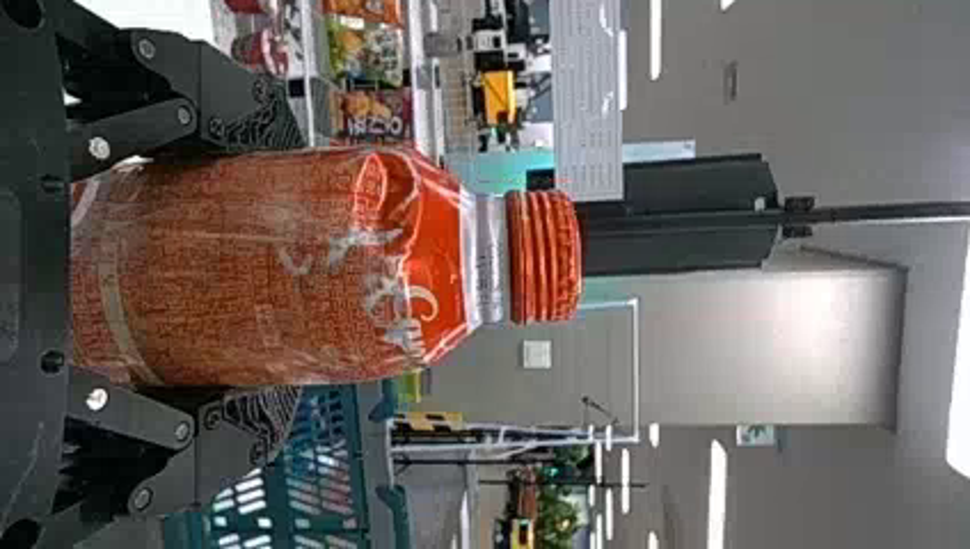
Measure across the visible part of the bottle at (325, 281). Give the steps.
Real span ≈ 6.4 cm
Opposite edges: (322, 149), (329, 382)
Span in the image = √((329 - 322)² + (382 - 149)²) = 233 px
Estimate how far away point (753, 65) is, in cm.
338.8
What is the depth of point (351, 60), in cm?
137.0
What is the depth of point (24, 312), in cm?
8.4
